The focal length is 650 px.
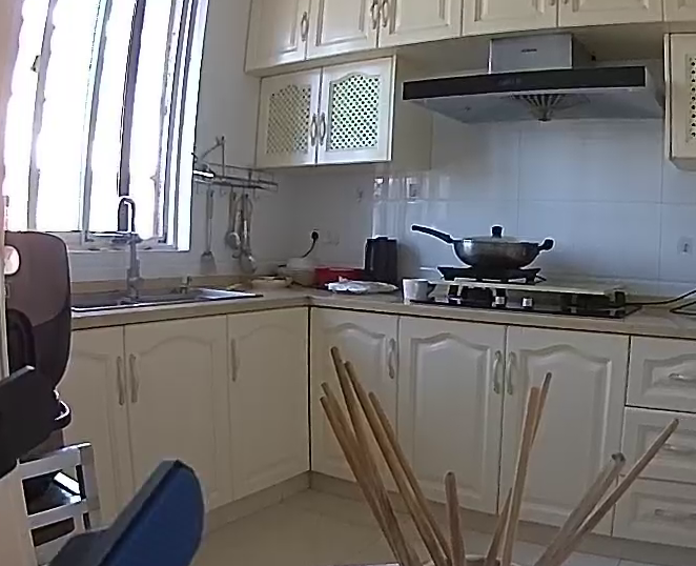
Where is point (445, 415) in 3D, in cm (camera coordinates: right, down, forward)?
(32.4, 44.9, 216.3)

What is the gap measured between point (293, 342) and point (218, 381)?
0.39 meters

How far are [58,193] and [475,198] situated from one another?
65.47 inches

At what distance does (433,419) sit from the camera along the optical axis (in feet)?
7.18

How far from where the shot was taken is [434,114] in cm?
272.6

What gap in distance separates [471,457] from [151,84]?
1.95 meters

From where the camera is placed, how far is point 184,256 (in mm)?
2655

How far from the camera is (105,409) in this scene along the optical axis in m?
1.73

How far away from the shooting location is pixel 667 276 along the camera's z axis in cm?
217.3

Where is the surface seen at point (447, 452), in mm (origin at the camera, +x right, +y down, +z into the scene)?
(331, 585, 2168)

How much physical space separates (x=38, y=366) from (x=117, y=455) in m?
0.94

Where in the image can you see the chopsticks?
(452,490)

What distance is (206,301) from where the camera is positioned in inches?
81.67

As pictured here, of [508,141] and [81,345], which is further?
[508,141]

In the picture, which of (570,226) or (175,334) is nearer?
(175,334)

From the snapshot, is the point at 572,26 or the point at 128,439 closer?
the point at 128,439

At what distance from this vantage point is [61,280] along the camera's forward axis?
37.62 inches

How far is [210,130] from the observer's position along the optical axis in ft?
9.00
